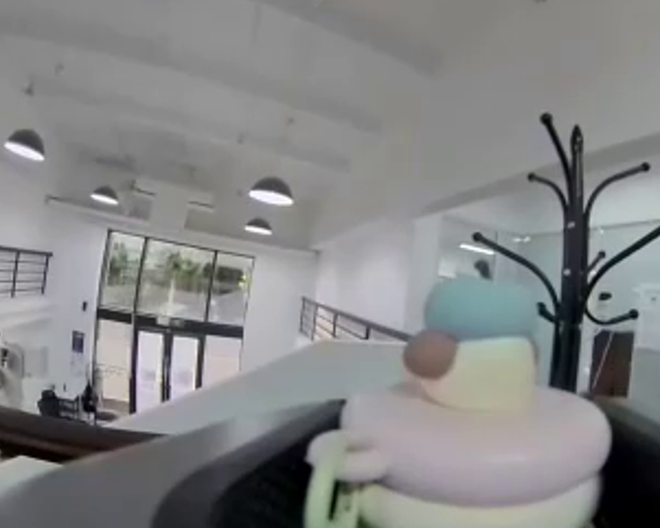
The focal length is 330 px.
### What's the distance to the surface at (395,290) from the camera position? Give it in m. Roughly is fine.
3.62 meters

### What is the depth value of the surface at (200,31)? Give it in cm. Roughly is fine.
308 centimeters

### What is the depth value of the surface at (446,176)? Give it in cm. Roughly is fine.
245 centimeters

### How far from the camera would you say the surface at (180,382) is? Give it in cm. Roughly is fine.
680 centimeters

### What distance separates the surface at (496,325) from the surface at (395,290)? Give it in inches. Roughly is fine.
143 inches

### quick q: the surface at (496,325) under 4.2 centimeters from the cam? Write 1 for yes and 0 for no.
0

